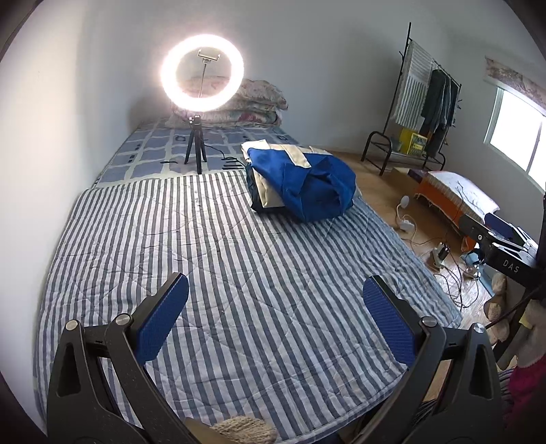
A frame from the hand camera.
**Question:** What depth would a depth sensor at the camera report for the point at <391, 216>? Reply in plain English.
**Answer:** It's 54.7 in away.

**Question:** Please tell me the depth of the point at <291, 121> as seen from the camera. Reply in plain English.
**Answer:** About 68.2 in.

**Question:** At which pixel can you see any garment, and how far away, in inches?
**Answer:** <301, 183>, 21.1 in

